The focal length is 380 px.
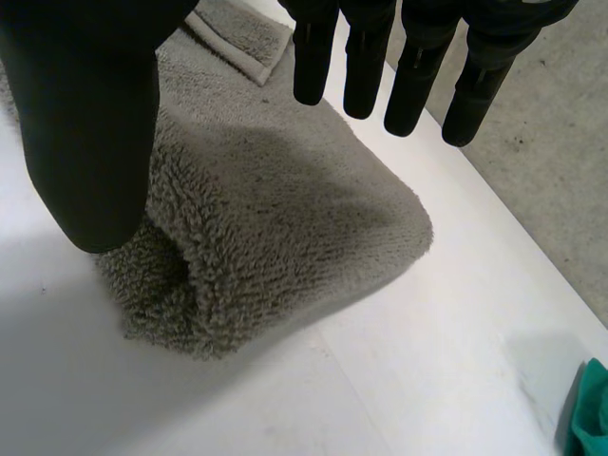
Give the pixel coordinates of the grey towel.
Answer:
[284,208]

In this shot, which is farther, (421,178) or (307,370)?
(421,178)

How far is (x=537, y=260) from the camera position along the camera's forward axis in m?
0.526

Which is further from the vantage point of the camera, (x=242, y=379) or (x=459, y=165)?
(x=459, y=165)

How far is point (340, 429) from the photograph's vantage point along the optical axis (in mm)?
157

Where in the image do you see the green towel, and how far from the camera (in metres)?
(593, 408), 0.280 metres

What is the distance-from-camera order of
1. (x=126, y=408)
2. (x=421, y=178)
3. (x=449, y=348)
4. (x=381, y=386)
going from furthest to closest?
(x=421, y=178) → (x=449, y=348) → (x=381, y=386) → (x=126, y=408)

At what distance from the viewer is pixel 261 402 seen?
0.467ft

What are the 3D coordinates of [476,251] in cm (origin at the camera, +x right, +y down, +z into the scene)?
(18.0, 2.7, 38.2)

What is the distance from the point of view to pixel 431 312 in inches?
10.08

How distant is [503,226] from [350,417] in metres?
0.447

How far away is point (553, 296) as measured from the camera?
46.6 cm

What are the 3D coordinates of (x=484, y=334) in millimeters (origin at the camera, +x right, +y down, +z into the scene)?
(139, 84, 282)

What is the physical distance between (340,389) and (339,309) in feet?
0.142

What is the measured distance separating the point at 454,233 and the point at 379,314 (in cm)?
19.2

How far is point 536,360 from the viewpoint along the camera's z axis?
31.4 cm

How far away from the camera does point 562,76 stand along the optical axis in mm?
541

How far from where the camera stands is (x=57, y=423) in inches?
4.05

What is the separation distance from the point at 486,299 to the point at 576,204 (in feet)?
1.151
